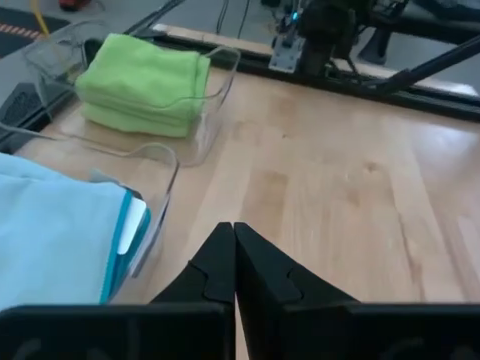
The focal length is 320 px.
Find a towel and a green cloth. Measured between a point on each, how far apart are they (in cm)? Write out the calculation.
Towel: at (6, 243), depth: about 26.7 cm
Green cloth: at (142, 81), depth: about 42.7 cm
Offset across the image: about 20.3 cm
Depth offset = 42.7 - 26.7 = 16.0 cm
Total distance = sqrt(offset across the image^2 + depth offset^2) = sqrt(20.3^2 + 16.0^2) = 25.8 cm
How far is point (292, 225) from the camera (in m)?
0.372
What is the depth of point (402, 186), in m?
0.441
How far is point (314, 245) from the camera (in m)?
0.354
